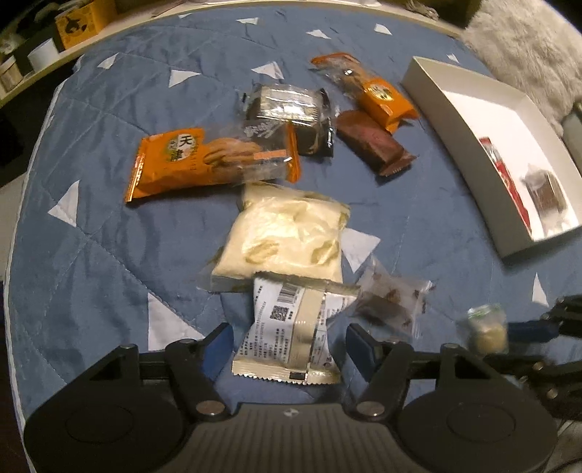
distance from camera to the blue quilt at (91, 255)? 160 millimetres
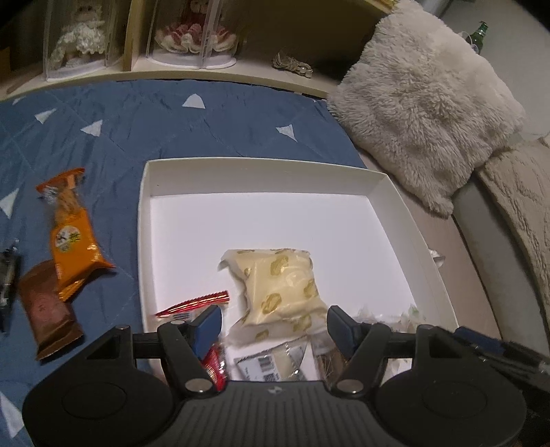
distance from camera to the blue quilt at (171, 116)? 313 millimetres
